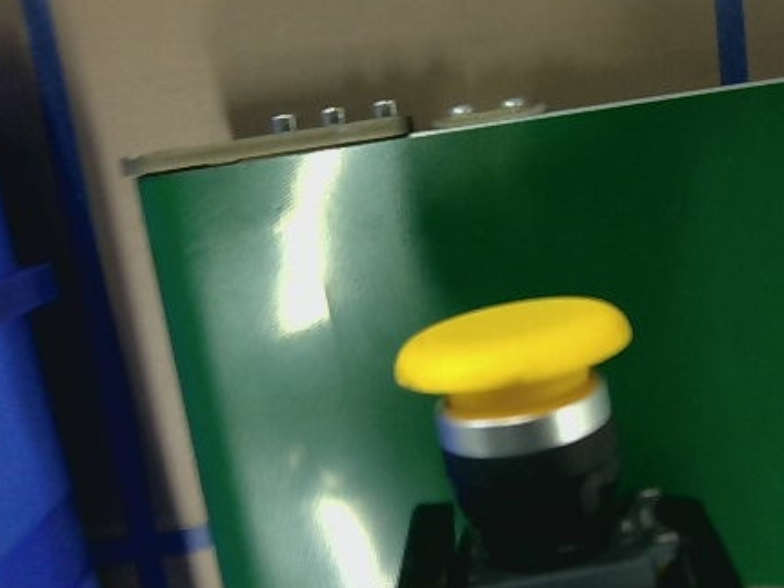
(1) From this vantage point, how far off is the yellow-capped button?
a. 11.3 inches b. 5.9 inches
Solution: b.
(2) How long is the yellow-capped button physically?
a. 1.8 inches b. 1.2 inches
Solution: a.
